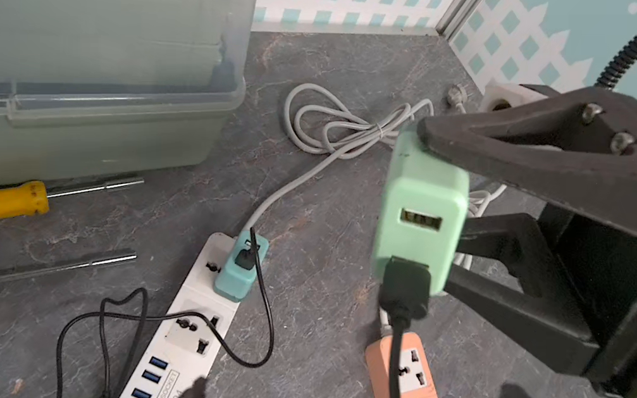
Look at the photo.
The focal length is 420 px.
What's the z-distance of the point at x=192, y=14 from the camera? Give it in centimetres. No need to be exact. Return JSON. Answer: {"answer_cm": 30}
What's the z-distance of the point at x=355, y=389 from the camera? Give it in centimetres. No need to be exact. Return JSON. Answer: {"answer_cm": 40}
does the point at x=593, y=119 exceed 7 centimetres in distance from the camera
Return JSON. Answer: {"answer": true}
